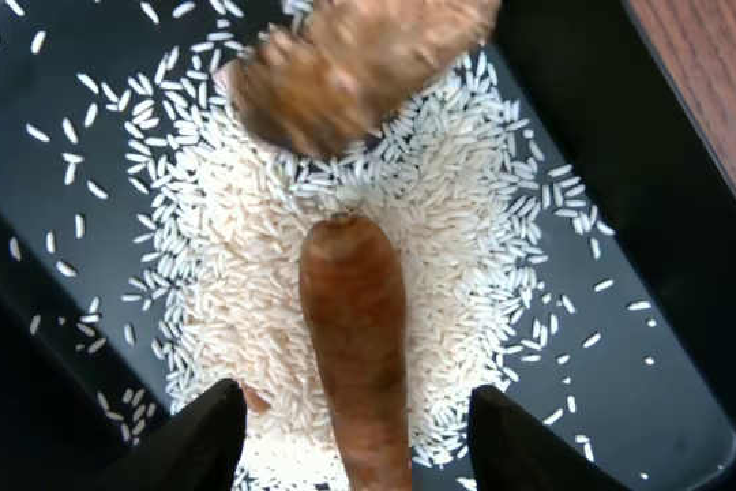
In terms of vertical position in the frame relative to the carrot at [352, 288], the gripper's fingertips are further down.
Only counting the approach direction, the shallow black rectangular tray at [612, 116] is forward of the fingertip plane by 0.038 m.
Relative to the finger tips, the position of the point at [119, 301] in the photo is higher.
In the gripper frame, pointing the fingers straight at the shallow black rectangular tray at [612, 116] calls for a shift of 0.061 m right and 0.054 m up.
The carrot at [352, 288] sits 0.025 m from the gripper's fingertips.
